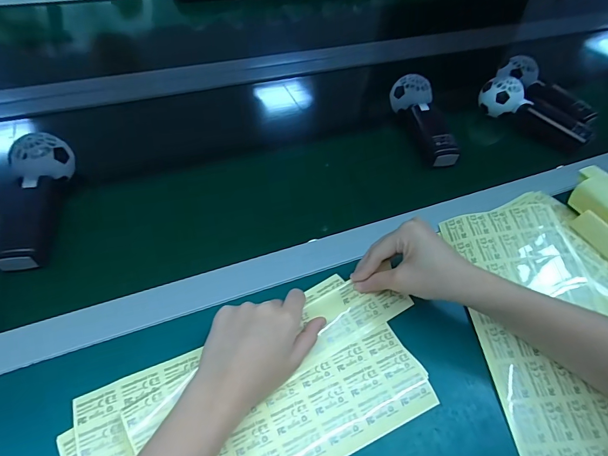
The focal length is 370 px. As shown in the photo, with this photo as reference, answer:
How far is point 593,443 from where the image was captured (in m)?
0.29

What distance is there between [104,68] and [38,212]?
1036 millimetres

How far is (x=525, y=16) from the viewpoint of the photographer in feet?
4.31

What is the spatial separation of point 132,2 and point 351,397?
1244 mm

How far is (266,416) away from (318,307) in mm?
103

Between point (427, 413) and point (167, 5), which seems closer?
point (427, 413)

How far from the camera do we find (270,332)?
29.6 centimetres

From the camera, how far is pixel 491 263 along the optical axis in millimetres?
391

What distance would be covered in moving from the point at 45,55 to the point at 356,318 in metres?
1.12

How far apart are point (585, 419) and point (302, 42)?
3.689 ft

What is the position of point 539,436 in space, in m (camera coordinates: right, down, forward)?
(0.191, 0.170, 0.296)

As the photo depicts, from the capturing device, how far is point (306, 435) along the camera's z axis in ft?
0.94

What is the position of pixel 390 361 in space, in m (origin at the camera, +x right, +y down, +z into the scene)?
(0.078, 0.120, 0.330)

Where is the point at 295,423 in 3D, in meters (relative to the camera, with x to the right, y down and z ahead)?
(-0.007, 0.157, 0.293)

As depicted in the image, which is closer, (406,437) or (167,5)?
(406,437)

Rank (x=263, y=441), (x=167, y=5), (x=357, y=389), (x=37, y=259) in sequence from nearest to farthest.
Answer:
1. (x=263, y=441)
2. (x=357, y=389)
3. (x=37, y=259)
4. (x=167, y=5)

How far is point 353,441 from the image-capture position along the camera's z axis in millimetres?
286

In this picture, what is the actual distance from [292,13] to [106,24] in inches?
22.90

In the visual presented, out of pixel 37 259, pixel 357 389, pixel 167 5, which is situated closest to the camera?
pixel 357 389

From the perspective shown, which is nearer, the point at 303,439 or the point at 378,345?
the point at 303,439

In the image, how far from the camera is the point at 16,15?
934 mm

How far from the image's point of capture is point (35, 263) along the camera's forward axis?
1.217ft

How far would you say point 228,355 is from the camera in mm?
279
